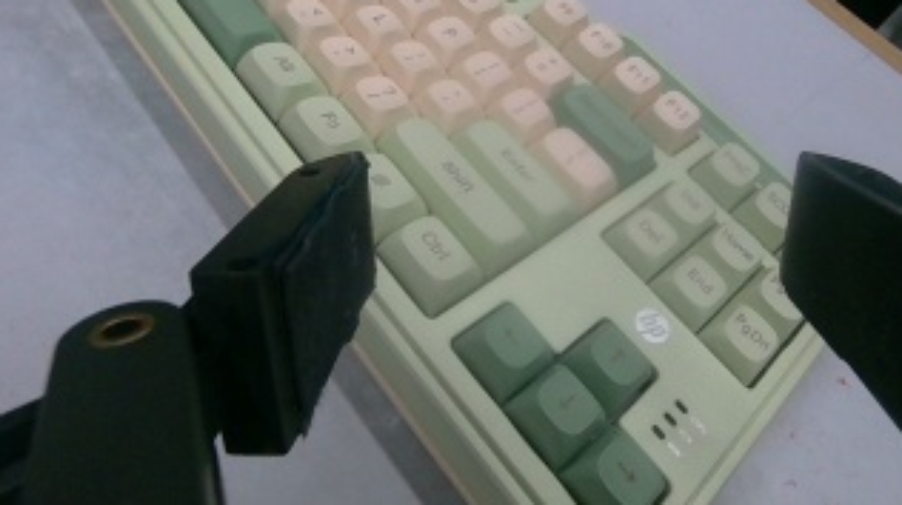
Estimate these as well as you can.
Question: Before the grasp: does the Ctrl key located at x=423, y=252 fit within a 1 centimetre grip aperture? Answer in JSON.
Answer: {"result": false}

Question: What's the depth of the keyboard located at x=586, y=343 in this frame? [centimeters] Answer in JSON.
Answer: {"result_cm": 15.3}

